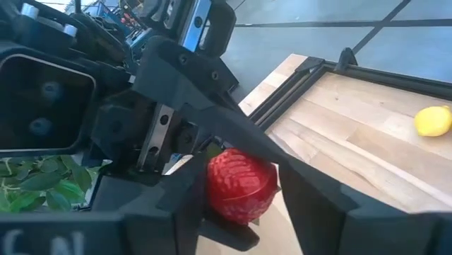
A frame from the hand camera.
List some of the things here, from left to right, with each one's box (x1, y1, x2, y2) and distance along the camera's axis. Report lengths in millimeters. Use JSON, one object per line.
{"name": "green leafy plant", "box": [0, 156, 98, 212], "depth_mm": 323}
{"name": "yellow lemon", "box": [415, 106, 452, 137], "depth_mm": 344}

